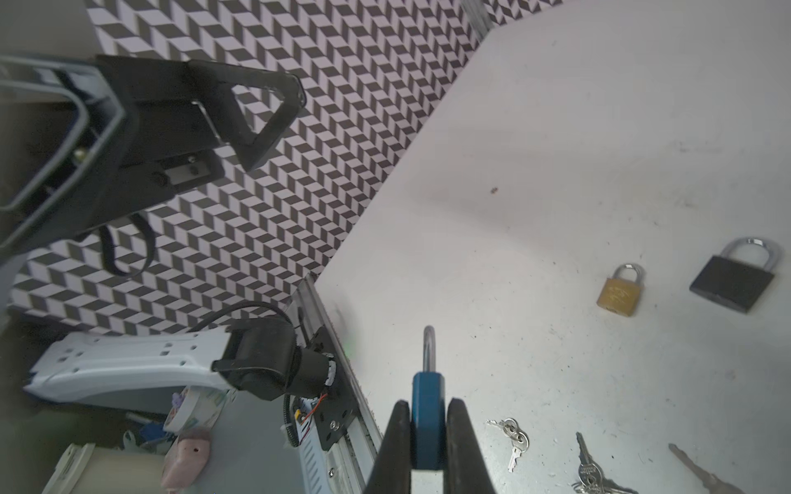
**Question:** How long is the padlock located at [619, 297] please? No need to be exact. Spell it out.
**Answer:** five centimetres

